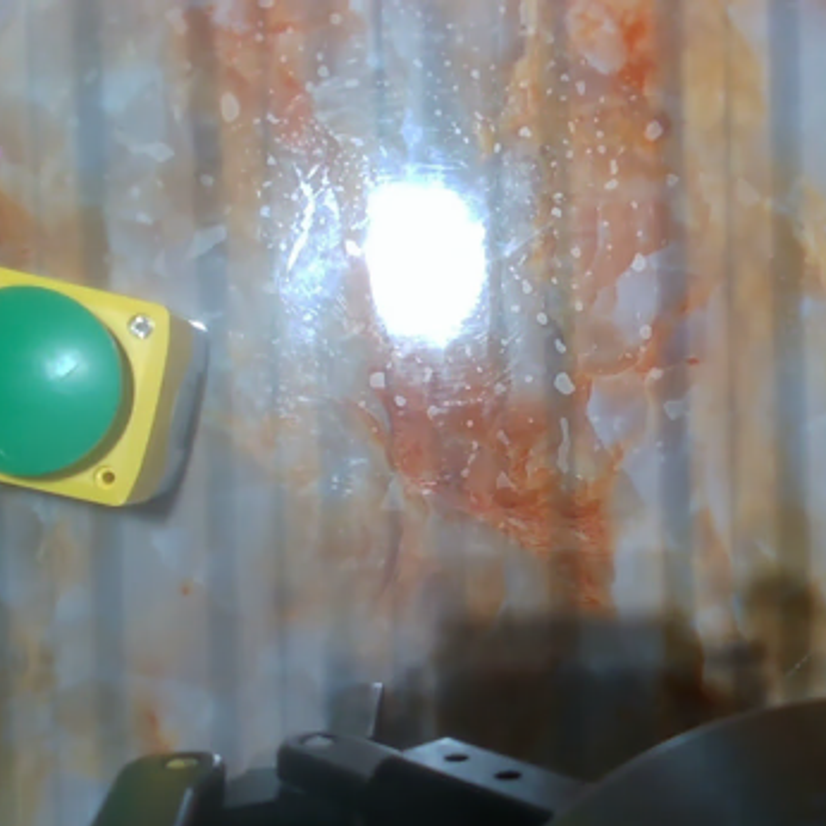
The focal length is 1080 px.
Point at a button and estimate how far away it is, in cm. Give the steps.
Location: (27, 380)
Edge pixels: (26, 287), (26, 476)
Size in pixels = 476 - 287 = 189 px
Actual size ≈ 6.0 cm
Distance from the camera = focal length × actual size / size in pixels = 1080 × 6.0 / 189 = 34.3 cm
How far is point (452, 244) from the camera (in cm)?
42.7
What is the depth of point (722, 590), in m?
0.43
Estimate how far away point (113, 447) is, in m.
0.36
